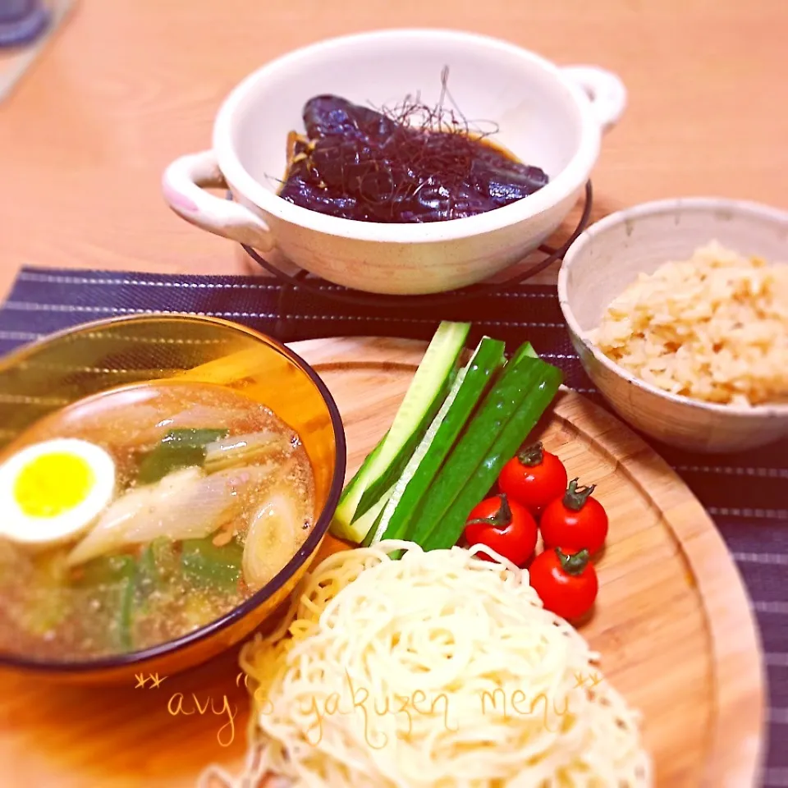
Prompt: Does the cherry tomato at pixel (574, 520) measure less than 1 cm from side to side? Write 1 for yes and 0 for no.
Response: 0

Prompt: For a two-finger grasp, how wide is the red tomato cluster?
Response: About 6.0 cm

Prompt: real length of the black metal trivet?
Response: About 14.2 cm

